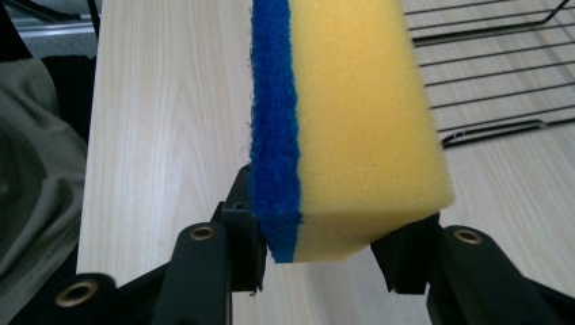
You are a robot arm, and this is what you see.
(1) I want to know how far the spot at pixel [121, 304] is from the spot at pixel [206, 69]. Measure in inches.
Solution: Close to 9 in.
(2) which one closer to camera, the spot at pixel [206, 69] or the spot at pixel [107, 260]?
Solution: It's the spot at pixel [107, 260].
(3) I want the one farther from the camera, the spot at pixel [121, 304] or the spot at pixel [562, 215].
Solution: The spot at pixel [562, 215] is the more distant one.
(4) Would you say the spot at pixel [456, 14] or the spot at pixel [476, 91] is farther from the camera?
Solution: The spot at pixel [456, 14] is further.
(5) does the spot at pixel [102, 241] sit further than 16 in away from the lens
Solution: nope
